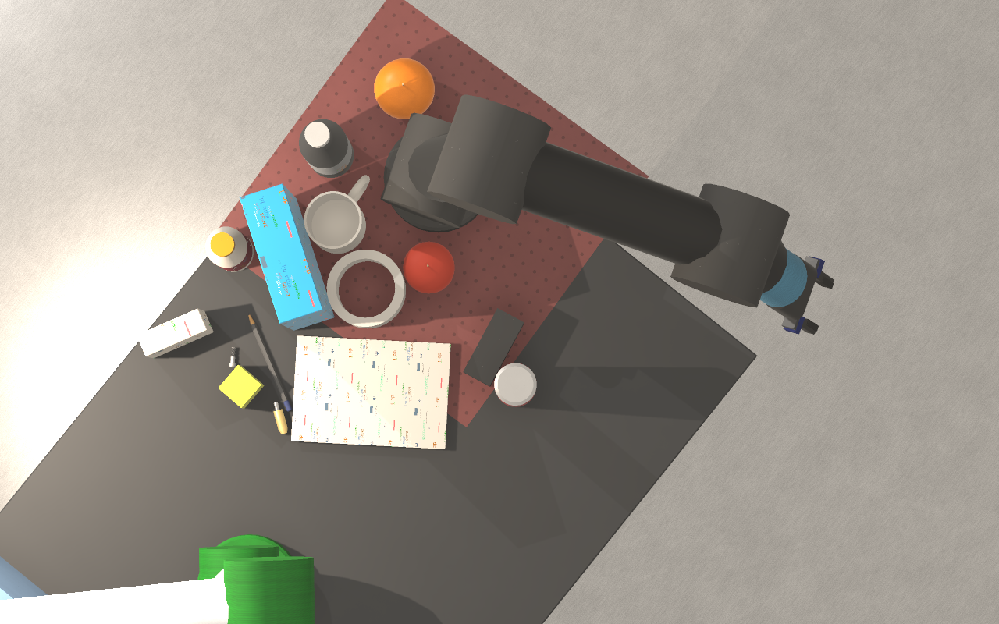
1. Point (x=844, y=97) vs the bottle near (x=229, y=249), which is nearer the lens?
The nearer one is the bottle near (x=229, y=249).
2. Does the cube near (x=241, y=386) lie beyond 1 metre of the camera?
Yes.
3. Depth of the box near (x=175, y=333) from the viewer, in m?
That's 3.26 metres.
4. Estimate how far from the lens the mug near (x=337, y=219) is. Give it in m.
I'd say 3.34 metres.
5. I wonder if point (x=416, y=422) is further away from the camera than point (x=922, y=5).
No.
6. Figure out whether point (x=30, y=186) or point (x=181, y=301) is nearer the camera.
Point (x=181, y=301) is nearer the lens.
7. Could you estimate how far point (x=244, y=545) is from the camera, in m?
Looks like 3.24 metres.
